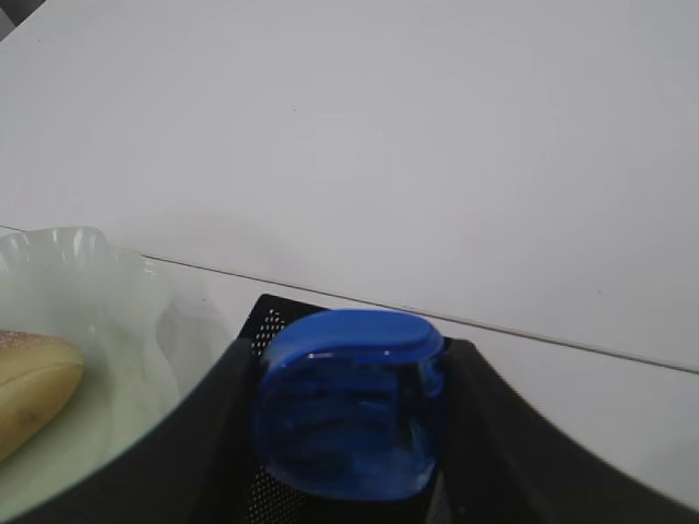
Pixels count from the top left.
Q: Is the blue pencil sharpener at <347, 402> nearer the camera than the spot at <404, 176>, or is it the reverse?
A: The blue pencil sharpener at <347, 402> sits closer.
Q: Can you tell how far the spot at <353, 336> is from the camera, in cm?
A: Roughly 10.3 cm from the viewpoint.
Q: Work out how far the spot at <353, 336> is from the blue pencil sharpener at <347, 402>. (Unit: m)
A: I get 0.012 m.
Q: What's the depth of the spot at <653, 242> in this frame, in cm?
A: It's 27.6 cm away.
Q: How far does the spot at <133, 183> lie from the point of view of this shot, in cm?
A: I'd say 41.5 cm.
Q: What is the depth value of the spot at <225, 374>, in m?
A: I'd say 0.098 m.
